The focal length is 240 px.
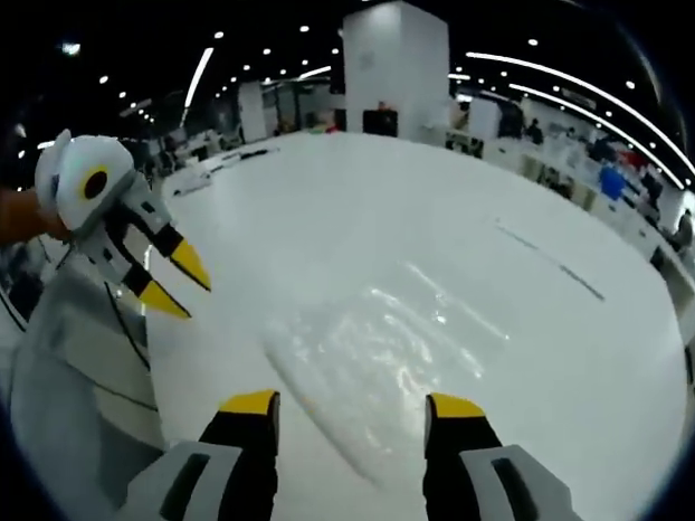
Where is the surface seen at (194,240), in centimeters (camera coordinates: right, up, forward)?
(-30.2, 4.5, 40.0)

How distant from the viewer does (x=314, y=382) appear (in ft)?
0.611

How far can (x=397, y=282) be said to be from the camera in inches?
11.16

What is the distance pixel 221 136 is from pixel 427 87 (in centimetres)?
384.8

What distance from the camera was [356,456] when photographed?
13.3cm

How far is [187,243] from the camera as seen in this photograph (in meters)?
0.169

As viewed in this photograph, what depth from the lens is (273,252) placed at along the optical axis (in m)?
0.348

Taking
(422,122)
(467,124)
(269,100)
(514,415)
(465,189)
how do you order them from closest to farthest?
(514,415)
(465,189)
(467,124)
(422,122)
(269,100)

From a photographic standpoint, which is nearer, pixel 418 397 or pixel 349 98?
pixel 418 397

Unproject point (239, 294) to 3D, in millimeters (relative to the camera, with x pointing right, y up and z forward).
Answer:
(-137, -41, 278)

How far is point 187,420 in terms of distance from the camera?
0.474 ft

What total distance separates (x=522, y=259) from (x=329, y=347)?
13.06 inches

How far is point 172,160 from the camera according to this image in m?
3.277

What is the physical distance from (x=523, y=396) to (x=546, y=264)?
0.867ft

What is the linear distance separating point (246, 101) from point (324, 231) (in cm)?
526.1

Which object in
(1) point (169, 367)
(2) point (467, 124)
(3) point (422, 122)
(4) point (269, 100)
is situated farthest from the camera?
(4) point (269, 100)

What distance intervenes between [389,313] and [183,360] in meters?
0.237

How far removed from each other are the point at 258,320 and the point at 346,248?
162 millimetres

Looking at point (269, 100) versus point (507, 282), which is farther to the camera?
point (269, 100)

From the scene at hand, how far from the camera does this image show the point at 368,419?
0.158m

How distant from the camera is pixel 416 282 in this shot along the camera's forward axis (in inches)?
11.10

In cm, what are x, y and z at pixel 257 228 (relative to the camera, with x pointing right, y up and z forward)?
(-16.5, 6.1, 41.3)

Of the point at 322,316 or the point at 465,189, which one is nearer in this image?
the point at 322,316
